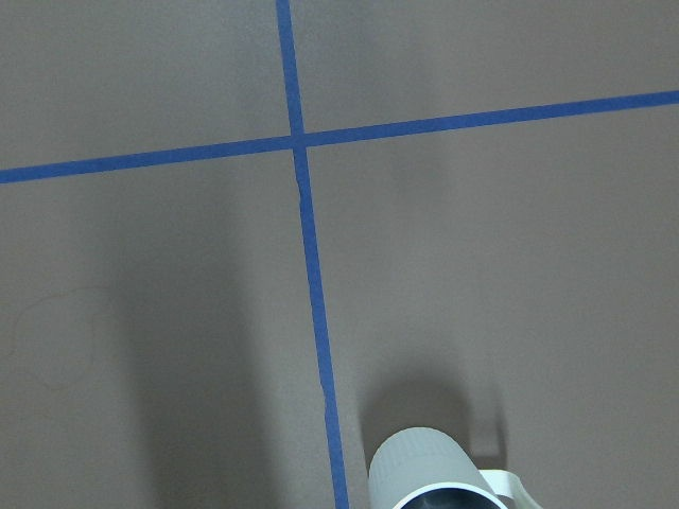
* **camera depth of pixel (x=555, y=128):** 14.5 in
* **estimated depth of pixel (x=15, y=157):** 14.3 in
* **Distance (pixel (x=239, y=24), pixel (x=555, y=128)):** 9.8 in
